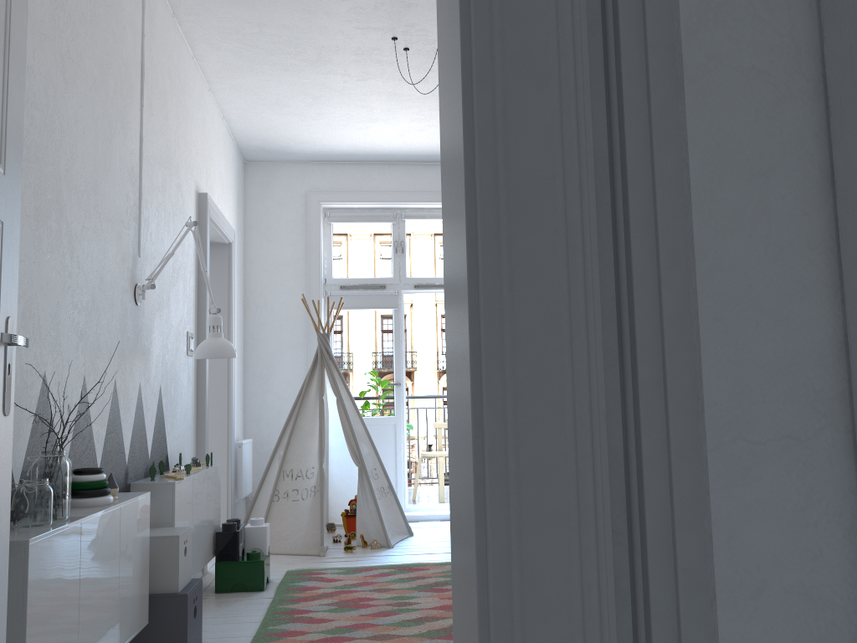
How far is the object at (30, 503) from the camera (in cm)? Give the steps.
Opposite edges: (31, 480), (31, 527)
Physical size ~ 11.9 cm
Apparent size = 527 - 480 = 47 px
Focal length ~ 740 px
Depth = focal length * physical size / apparent size = 740 * 11.9 / 47 = 187.4 cm
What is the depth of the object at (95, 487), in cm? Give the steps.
Opposite edges: (71, 488), (119, 488)
Physical size ~ 15.0 cm
Apparent size = 119 - 71 = 48 px
Depth = focal length * physical size / apparent size = 740 * 15.0 / 48 = 231.2 cm
